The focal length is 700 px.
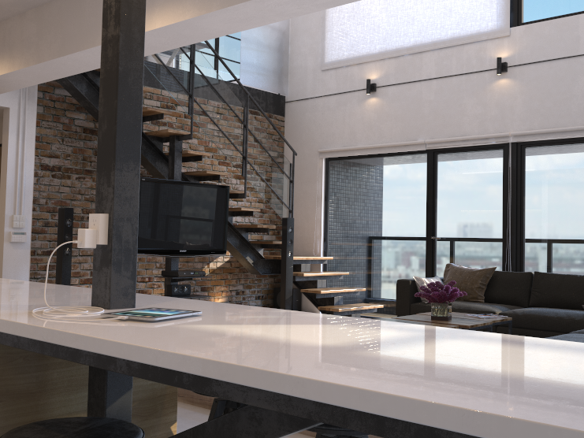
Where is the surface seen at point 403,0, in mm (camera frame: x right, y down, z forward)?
(1354, -2665, 8465)

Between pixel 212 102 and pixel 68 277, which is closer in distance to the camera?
pixel 68 277

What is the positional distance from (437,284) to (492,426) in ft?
15.0

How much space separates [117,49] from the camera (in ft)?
7.16

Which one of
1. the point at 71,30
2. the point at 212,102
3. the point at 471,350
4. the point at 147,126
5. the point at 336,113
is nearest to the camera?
the point at 471,350

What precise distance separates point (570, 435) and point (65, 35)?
485cm

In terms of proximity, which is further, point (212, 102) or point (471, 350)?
point (212, 102)

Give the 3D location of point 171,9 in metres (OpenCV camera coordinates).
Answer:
(-0.73, -1.27, 4.19)

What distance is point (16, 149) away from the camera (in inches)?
267

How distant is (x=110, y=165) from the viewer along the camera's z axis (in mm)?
2178

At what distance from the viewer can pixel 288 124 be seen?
31.6ft

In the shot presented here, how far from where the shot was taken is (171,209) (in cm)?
700

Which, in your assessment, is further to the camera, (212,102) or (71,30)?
(212,102)

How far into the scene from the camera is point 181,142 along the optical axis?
729cm

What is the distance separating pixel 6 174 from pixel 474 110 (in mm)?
4970

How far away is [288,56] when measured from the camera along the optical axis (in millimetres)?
9661

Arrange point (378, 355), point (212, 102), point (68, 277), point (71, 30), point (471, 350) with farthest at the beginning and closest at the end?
1. point (212, 102)
2. point (68, 277)
3. point (71, 30)
4. point (471, 350)
5. point (378, 355)

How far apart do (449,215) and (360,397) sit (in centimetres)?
718

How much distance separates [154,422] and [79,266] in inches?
200

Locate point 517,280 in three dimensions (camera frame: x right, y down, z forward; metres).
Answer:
(2.21, 0.60, 6.89)

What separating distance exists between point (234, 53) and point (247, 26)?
5.04 m

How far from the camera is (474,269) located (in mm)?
7077

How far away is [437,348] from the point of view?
151cm
